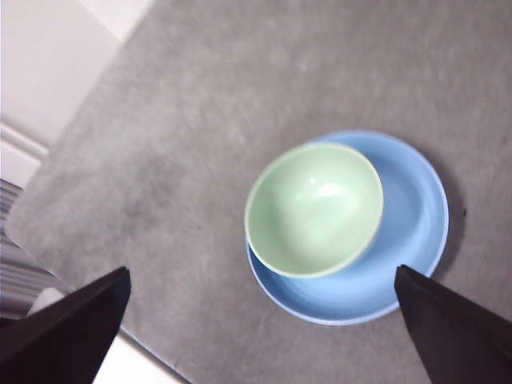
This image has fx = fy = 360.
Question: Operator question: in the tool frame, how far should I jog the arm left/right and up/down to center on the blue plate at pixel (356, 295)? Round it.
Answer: Right by 3 inches, down by 5 inches

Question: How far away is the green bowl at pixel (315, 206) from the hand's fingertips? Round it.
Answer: 11 inches

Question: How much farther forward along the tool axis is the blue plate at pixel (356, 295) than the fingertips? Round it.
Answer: 7 inches

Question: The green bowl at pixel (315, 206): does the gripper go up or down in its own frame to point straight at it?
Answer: Down

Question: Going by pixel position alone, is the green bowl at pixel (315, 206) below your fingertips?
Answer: No

